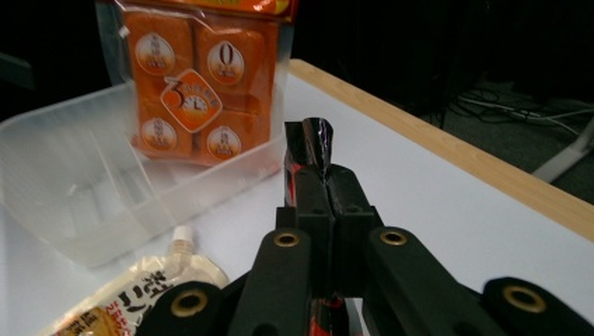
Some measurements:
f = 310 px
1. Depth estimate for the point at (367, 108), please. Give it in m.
0.459 metres
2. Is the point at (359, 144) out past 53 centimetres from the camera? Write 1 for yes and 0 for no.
0
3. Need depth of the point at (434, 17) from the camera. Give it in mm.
1326 millimetres
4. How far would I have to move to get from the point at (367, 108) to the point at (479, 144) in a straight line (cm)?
126.0 centimetres
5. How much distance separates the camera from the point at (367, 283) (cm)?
7.8 centimetres
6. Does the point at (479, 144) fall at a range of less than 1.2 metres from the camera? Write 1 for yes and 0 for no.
0
